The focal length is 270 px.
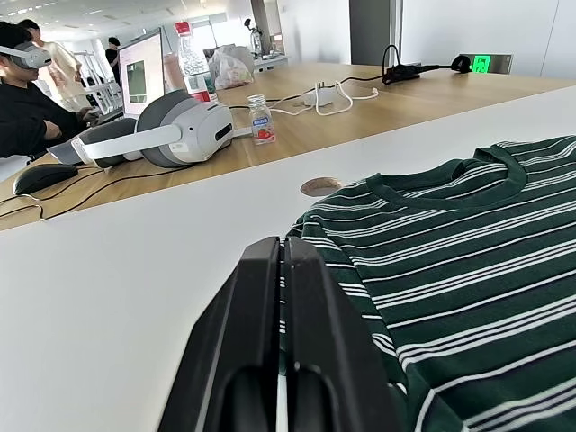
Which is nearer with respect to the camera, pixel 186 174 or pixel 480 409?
pixel 480 409

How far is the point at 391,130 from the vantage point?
1.475 feet

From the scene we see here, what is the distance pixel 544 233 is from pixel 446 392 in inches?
5.94

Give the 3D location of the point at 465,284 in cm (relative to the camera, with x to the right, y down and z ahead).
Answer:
(11.2, 3.5, 17.4)

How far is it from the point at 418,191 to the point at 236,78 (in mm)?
1310

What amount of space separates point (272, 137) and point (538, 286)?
1.446ft

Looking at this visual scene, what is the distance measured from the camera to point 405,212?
0.801 ft

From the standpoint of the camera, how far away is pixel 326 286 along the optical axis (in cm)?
6.7

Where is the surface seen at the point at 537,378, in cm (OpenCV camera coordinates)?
(11.6, 6.9, 12.6)

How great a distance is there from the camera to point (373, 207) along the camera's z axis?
0.814 feet

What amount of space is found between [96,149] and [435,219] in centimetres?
49.7

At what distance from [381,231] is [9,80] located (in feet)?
5.166

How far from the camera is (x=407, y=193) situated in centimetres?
26.4

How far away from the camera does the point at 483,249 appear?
19.5 cm

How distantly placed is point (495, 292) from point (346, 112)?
1.666 feet

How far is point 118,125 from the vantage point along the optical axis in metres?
0.463

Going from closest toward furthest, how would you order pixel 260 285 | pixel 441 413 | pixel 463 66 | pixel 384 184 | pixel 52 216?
1. pixel 260 285
2. pixel 441 413
3. pixel 384 184
4. pixel 52 216
5. pixel 463 66

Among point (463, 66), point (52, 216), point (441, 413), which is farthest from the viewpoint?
point (463, 66)

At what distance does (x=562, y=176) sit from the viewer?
0.819ft

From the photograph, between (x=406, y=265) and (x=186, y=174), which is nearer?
(x=406, y=265)

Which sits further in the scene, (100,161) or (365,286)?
(100,161)

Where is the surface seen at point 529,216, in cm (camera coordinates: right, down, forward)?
(18.9, -1.1, 21.4)

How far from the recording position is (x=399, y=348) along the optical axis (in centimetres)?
14.5
